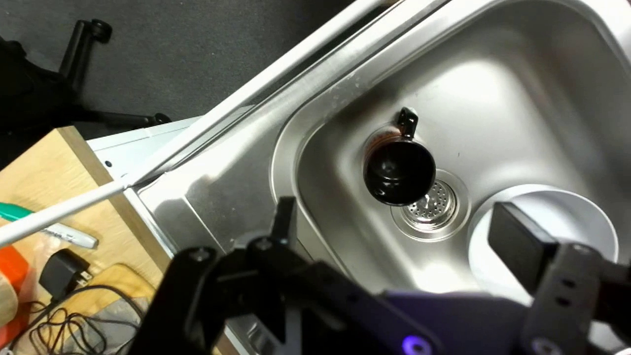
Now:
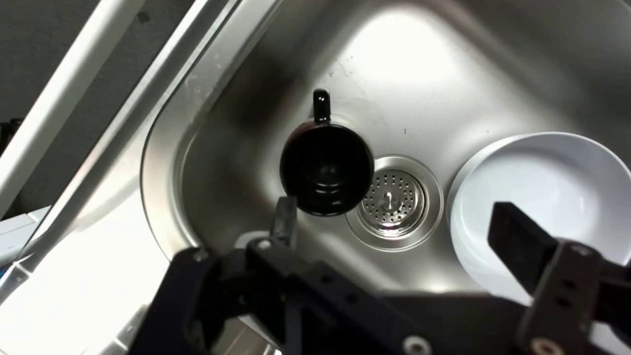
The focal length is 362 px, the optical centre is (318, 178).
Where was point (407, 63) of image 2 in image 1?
[479, 104]
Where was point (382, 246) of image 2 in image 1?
[412, 234]
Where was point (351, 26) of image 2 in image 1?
[445, 63]
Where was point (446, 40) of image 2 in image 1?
[515, 95]
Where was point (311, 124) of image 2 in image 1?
[398, 136]
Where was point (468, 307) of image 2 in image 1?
on the gripper
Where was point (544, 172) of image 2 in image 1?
[554, 216]
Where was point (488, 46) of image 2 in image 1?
[545, 111]
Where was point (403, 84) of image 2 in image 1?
[470, 119]
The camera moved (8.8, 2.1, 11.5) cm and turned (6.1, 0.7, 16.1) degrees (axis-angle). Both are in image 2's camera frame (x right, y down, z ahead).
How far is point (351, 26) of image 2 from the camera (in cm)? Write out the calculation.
Match in image 1: (445, 63)
Lens distortion: small
Corrected for the turn = (445, 63) rotated by (-6.1, -0.7, -16.1) degrees = (406, 75)
Shift in x = 406 - 351 = 55 px
Pixels from centre = 406 - 318 = 88 px
Depth = (focal length · move right - pixels from centre · move ahead) / shift = (362 · 8.8 - 88 · 11.5) / 55 = (3185.6 - 1012) / 55 = 2173.6 / 55 = 39.5 cm
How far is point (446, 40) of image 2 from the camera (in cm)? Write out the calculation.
Match in image 1: (515, 95)
Lens distortion: small
Corrected for the turn = (515, 95) rotated by (-6.1, -0.7, -16.1) degrees = (480, 86)
Shift in y = 86 - 40 = 46 px
Pixels from centre = 86 - 178 = -92 px
Depth = (focal length · move down - pixels from centre · move ahead) / shift = (362 · 2.1 - (-92) · 11.5) / 46 = (760.2 - (-1058)) / 46 = 1818.2 / 46 = 39.5 cm
